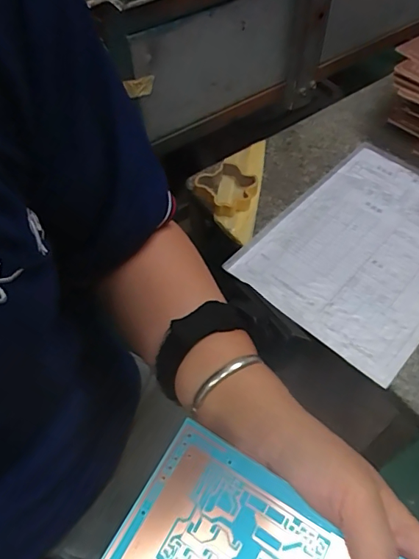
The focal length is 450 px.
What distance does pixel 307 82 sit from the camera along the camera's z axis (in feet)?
2.016

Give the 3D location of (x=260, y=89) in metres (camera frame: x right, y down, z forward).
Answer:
(0.068, -0.253, 0.592)

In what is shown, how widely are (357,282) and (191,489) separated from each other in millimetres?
351

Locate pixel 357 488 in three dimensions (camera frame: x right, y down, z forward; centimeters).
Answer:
(6.9, 9.6, 21.1)

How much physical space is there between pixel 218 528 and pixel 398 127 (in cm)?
60.8

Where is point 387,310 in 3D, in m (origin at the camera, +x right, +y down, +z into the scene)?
(0.196, 0.034, 0.496)

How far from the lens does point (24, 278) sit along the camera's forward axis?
22.3 cm

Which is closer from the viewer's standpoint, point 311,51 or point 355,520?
point 355,520

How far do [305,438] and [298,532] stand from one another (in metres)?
0.043

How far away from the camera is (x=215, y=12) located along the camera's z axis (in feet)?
1.564

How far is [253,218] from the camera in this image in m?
0.583

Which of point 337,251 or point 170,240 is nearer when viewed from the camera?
point 170,240

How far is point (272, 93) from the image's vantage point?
0.610m

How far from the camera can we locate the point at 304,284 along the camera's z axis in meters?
0.512

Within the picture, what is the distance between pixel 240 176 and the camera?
605mm

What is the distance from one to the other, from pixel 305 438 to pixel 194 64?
42.7 cm

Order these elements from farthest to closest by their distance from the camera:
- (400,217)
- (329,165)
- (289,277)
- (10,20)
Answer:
(329,165), (400,217), (289,277), (10,20)

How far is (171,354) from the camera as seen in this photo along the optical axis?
0.983ft

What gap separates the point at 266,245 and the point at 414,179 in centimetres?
23.9

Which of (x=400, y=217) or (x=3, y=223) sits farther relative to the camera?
(x=400, y=217)

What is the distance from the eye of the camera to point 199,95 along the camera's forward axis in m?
0.536

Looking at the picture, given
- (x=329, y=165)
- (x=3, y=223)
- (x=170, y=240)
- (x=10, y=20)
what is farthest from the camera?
(x=329, y=165)

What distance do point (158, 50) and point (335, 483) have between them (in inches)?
17.27
